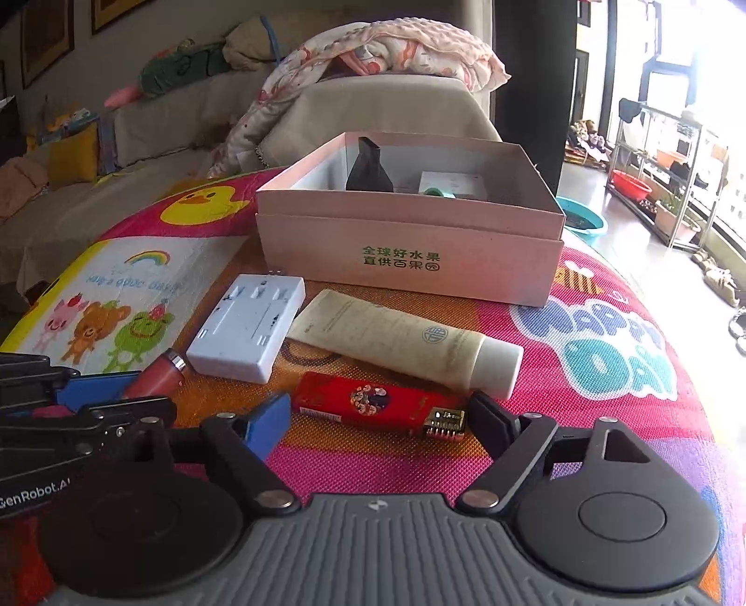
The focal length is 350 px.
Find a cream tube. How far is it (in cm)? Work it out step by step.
Position in the image: (406, 343)
Opposite edges: (397, 372), (414, 315)
Size in pixels = √((414 - 397)² + (372 - 315)²) = 59 px
Actual size ≈ 3.1 cm
Depth = focal length × actual size / size in pixels = 350 × 3.1 / 59 = 18.4 cm
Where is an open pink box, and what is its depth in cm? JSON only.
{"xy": [410, 261], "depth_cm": 21.5}
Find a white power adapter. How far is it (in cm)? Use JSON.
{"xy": [250, 327], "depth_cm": 18.3}
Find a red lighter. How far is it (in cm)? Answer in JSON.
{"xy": [373, 403], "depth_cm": 15.4}
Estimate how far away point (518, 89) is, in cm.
74.8
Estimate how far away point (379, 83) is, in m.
0.413
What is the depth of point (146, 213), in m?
0.371
